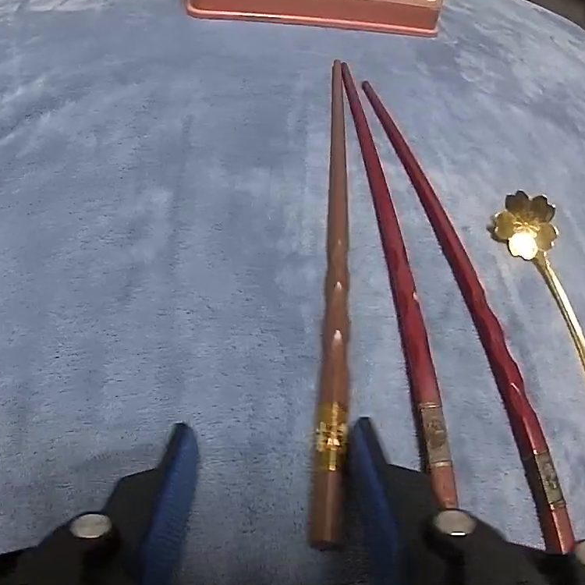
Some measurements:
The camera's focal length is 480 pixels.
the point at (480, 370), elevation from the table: 0mm
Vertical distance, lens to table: 124mm
